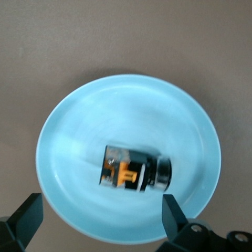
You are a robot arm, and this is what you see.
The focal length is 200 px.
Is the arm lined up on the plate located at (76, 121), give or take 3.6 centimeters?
No
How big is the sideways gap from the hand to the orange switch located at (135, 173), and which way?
Right: 3.0 centimeters
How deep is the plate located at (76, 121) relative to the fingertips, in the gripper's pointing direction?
5.0 centimeters
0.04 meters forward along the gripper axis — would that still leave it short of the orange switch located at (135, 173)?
No
